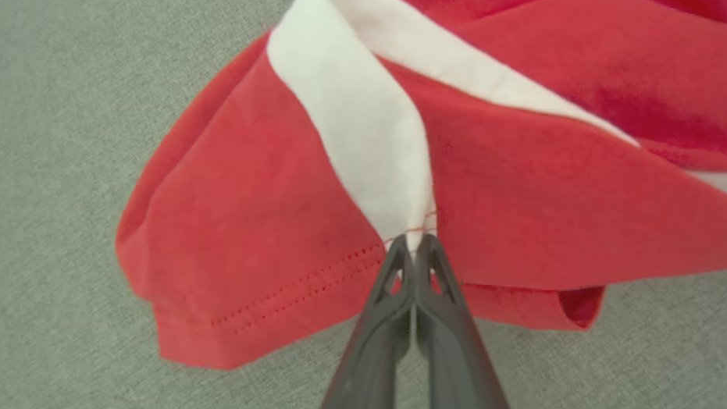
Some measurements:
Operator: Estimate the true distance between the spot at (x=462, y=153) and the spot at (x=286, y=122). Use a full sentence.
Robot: The spot at (x=462, y=153) and the spot at (x=286, y=122) sit about 4.5 centimetres from each other.
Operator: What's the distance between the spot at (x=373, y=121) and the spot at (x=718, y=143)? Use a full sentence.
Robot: The 3D distance between the spot at (x=373, y=121) and the spot at (x=718, y=143) comes to 9.3 centimetres.
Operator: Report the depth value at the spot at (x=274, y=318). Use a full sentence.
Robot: In camera coordinates, the spot at (x=274, y=318) has a depth of 11.5 centimetres.
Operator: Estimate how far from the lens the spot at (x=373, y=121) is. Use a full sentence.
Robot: Relative to the camera, the spot at (x=373, y=121) sits at a depth of 9.0 centimetres.
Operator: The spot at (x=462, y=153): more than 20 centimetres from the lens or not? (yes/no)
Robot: no
